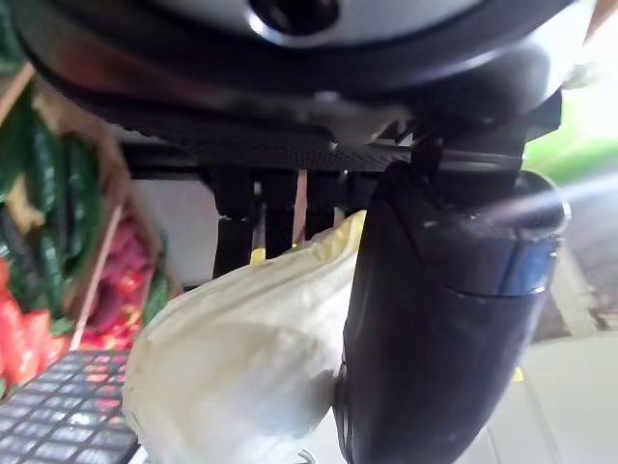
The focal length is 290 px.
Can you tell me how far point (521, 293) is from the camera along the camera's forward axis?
0.04 m

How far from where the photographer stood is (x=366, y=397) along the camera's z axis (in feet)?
0.22

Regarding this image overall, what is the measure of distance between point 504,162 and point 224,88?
0.05 meters

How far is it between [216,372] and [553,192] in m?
0.10

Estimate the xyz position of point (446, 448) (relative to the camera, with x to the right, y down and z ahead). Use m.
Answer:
(0.026, 0.041, 0.060)

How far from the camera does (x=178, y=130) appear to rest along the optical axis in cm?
5.4

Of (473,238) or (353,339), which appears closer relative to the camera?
(473,238)

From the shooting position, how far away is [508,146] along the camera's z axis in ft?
0.16

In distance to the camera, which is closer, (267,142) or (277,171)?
(267,142)

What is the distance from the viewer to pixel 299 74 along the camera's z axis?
0.134ft

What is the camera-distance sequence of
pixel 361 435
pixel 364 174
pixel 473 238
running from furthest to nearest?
pixel 364 174, pixel 361 435, pixel 473 238

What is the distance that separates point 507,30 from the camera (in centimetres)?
3.4

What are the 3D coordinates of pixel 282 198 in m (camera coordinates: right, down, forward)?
(-0.017, -0.024, 0.135)

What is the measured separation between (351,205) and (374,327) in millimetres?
87

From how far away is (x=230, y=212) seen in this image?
0.424 feet

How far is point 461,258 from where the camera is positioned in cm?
4.3

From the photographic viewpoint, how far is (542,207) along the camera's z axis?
4.7 cm

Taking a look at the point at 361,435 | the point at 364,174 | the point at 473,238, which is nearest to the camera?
the point at 473,238

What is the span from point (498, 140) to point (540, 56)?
0.043ft

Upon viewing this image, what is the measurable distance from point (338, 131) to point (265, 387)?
76 mm

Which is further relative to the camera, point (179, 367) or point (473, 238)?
point (179, 367)

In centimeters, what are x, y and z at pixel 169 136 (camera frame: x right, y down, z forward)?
(-3.0, -2.3, 5.8)
